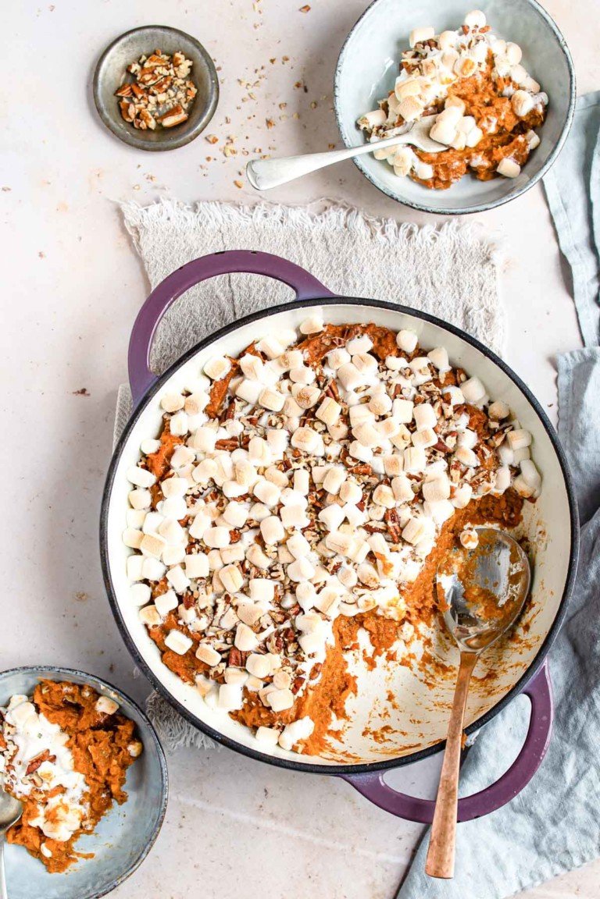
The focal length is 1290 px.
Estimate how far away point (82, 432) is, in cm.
87.9
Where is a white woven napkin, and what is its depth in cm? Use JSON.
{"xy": [331, 259], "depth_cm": 87.2}
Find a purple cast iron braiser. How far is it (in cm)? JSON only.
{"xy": [350, 771], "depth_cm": 75.6}
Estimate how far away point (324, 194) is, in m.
0.88
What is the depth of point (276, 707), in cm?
79.1
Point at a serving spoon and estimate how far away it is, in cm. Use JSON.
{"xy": [473, 627], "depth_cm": 80.7}
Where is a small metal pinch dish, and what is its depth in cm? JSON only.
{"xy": [119, 76], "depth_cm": 87.9}
